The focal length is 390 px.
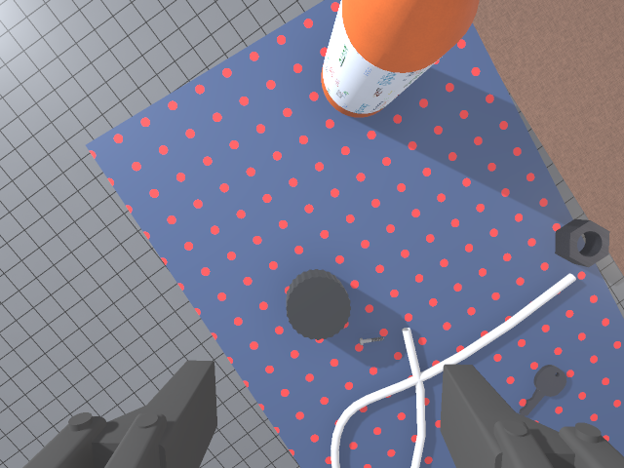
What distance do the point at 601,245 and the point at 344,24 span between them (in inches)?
10.47

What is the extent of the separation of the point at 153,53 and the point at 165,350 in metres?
0.226

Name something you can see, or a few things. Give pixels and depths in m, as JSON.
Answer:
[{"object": "bottle", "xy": [387, 49], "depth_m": 0.168}, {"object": "cap", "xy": [317, 304], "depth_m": 0.283}, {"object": "key", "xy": [545, 386], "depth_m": 0.329}, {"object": "bolt", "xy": [370, 340], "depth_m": 0.314}, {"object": "nut", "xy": [592, 243], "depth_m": 0.314}]

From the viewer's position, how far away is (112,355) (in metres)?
0.306

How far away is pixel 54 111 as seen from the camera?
0.937ft

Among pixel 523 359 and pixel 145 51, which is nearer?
pixel 145 51

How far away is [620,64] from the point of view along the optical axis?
1070mm

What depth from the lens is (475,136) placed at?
307mm

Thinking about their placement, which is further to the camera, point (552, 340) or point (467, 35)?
point (552, 340)

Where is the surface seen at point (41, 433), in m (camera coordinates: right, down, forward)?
(-0.214, 0.158, 0.309)

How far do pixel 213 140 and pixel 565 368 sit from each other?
1.133 feet

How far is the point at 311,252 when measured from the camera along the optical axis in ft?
1.010

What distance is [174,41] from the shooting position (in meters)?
0.286

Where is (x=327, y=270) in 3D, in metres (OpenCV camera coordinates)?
(0.012, 0.029, 0.310)

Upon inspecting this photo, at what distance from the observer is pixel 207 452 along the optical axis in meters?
0.320

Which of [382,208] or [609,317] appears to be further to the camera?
[609,317]

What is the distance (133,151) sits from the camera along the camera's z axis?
0.292 meters

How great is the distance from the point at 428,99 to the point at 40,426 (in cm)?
39.8
